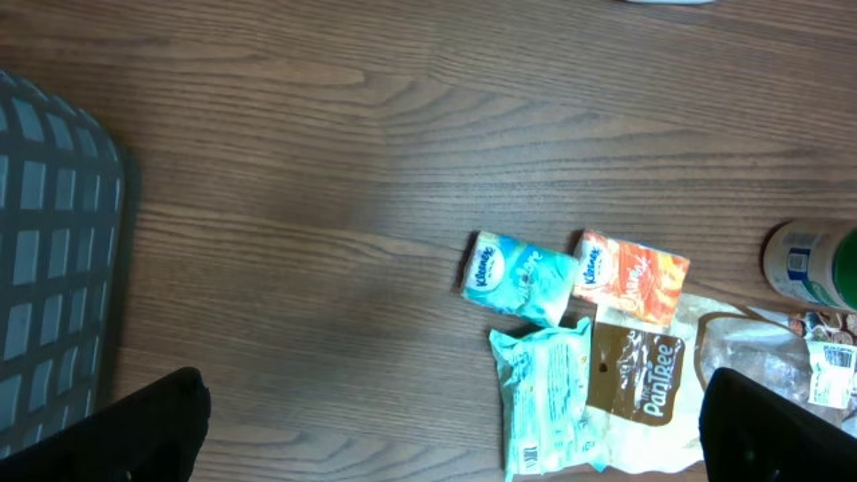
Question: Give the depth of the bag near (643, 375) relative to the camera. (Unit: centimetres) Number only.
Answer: 33.4

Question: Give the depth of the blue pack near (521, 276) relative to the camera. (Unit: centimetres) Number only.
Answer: 31.3

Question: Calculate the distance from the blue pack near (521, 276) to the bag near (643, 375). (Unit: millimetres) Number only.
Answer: 128

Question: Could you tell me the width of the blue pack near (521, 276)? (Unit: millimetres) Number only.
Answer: 53

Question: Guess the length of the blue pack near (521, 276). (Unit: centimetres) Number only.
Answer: 7.9

